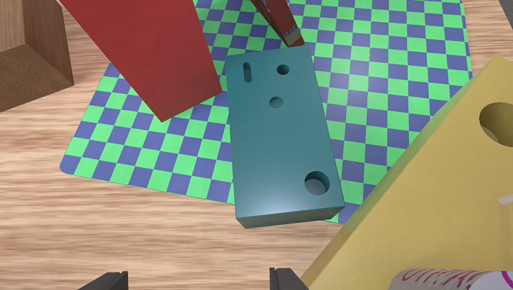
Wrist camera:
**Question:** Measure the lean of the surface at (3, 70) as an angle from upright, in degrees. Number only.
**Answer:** 0

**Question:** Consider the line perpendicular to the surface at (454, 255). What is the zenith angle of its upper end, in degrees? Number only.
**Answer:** 0

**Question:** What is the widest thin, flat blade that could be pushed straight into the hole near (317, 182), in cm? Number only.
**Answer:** 1.5

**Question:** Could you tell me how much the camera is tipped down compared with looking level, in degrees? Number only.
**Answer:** 66

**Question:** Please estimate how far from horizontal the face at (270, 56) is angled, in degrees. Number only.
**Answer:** 0

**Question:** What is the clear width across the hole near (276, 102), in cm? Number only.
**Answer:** 1.0

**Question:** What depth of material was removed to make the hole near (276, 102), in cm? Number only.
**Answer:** 0.4

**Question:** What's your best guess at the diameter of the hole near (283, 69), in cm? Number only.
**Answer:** 1.0

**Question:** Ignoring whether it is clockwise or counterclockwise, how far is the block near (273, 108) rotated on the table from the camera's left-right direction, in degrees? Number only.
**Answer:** 84

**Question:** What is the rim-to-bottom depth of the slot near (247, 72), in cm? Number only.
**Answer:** 0.8

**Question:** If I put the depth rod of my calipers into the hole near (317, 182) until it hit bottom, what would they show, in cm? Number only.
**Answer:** 1.8

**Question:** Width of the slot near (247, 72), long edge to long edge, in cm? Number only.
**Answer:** 0.5

